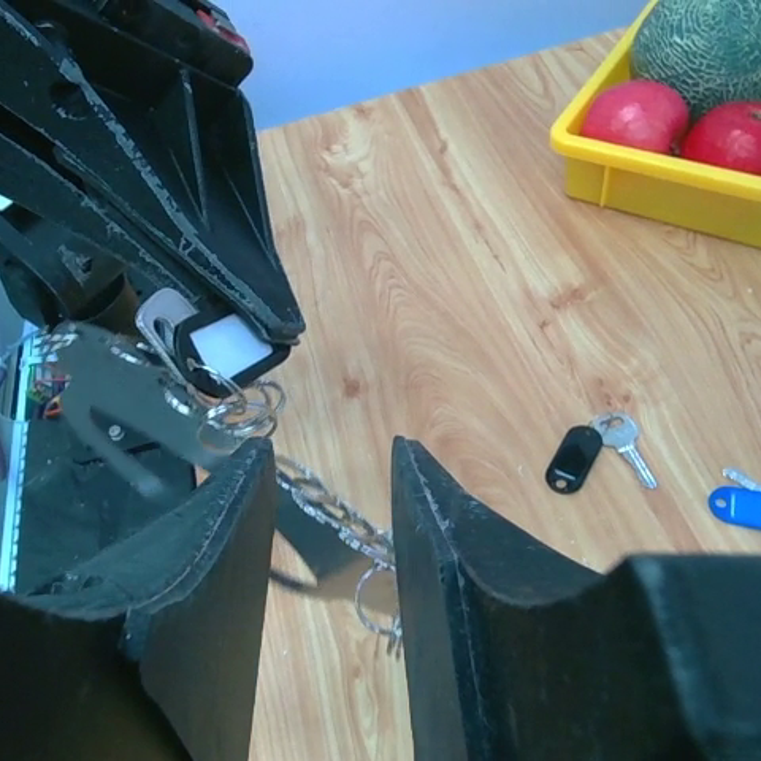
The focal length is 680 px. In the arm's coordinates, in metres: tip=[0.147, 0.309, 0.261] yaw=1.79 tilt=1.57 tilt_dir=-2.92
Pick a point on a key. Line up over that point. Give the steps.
Key: at (615, 427)
Going straight down, the gripper lands at: (402, 725)
Offset right in the picture ≈ 0.141 m
Offset up in the picture ≈ 0.161 m
Picture right, in the arm's axes = (cos(yaw), sin(yaw)) = (cos(1.79), sin(1.79)) = (-0.217, 0.976)
Picture up, in the arm's axes = (-sin(yaw), cos(yaw)) = (-0.976, -0.217)
Move = offset right · picture right + offset up · picture up = 0.141 · (-0.217, 0.976) + 0.161 · (-0.976, -0.217) = (-0.188, 0.103) m
Target = tip + move = (0.147, 0.309) + (-0.188, 0.103) = (-0.041, 0.412) m
Distance to move = √((-0.188)² + 0.103²) = 0.214 m
Lined up before moving (within 0.02 m)? 0.214 ≥ 0.02, so no
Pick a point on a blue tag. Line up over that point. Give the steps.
Blue tag: at (750, 508)
Going straight down, the gripper lands at: (402, 725)
Offset right in the picture ≈ 0.197 m
Offset up in the picture ≈ 0.098 m
Picture right, in the arm's axes = (cos(yaw), sin(yaw)) = (cos(1.79), sin(1.79)) = (-0.217, 0.976)
Picture up, in the arm's axes = (-sin(yaw), cos(yaw)) = (-0.976, -0.217)
Move = offset right · picture right + offset up · picture up = 0.197 · (-0.217, 0.976) + 0.098 · (-0.976, -0.217) = (-0.138, 0.171) m
Target = tip + move = (0.147, 0.309) + (-0.138, 0.171) = (0.009, 0.480) m
Distance to move = √((-0.138)² + 0.171²) = 0.220 m
Lined up before moving (within 0.02 m)? 0.220 ≥ 0.02, so no
